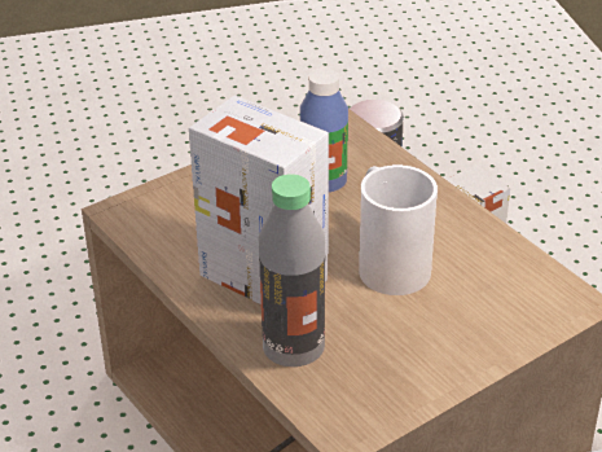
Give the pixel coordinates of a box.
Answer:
[242, 184]

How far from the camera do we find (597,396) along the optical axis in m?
1.215

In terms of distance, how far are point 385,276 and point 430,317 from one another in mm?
56

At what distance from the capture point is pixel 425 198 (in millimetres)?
1163

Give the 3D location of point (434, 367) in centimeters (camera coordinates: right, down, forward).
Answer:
(11.5, 12.2, 109.6)

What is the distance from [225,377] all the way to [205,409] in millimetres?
52

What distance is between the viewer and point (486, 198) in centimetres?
153.9

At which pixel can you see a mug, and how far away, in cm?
(396, 231), 112.2 cm

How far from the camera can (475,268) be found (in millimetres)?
1198

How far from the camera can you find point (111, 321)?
1.359 meters

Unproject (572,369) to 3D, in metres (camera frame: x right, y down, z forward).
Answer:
(0.249, 0.132, 1.155)

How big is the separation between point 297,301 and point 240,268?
11.5 cm

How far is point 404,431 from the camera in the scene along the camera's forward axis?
103.7cm

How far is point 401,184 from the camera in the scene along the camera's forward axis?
117.1 cm

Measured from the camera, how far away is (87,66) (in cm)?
192.3

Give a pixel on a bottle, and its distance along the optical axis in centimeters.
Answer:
(291, 276), 103.4 centimeters

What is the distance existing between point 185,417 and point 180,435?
0.026 metres
